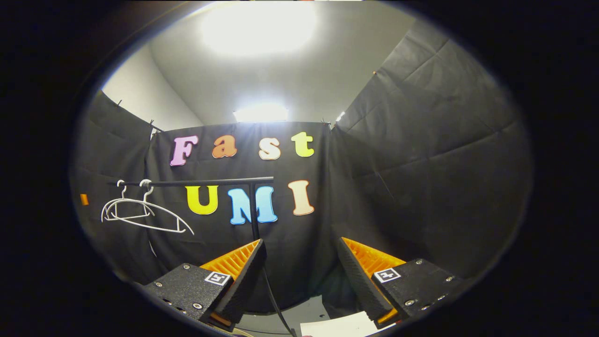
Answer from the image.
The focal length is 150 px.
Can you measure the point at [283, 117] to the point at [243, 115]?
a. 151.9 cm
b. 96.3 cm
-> b. 96.3 cm
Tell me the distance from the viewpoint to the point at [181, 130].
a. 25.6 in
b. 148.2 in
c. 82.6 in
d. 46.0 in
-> d. 46.0 in
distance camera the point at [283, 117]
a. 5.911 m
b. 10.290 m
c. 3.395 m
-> c. 3.395 m
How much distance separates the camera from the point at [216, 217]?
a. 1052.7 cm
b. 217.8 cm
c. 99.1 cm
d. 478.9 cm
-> c. 99.1 cm
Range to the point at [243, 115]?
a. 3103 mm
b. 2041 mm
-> a. 3103 mm
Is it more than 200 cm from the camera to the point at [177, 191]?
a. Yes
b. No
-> b. No
